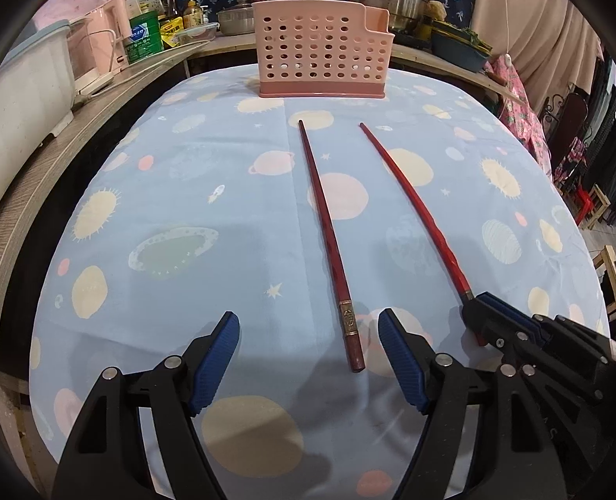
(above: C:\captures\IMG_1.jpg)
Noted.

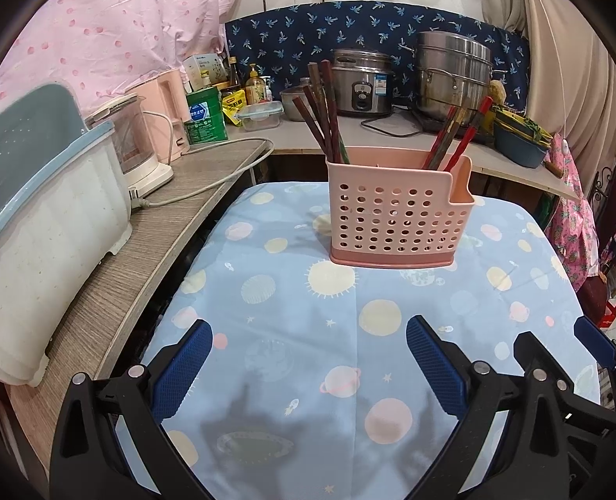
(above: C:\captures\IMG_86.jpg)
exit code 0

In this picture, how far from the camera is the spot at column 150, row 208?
The distance between the lens and the spot at column 150, row 208 is 37.0 cm.
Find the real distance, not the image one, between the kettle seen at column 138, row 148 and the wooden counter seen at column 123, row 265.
As the crow flies, the kettle seen at column 138, row 148 to the wooden counter seen at column 123, row 265 is 32.6 cm.
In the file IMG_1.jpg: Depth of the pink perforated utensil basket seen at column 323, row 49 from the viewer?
Relative to the camera, the pink perforated utensil basket seen at column 323, row 49 sits at a depth of 22.5 cm.
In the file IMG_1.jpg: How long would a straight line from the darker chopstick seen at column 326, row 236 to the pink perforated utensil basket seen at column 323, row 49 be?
Measured point to point, the darker chopstick seen at column 326, row 236 and the pink perforated utensil basket seen at column 323, row 49 are 25.4 cm apart.
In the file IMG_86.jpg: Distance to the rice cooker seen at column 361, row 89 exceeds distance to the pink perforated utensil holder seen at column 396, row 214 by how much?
The depth offset of the rice cooker seen at column 361, row 89 relative to the pink perforated utensil holder seen at column 396, row 214 is 40.0 cm.
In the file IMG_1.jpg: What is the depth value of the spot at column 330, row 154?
The estimated depth of the spot at column 330, row 154 from the camera is 20.5 cm.
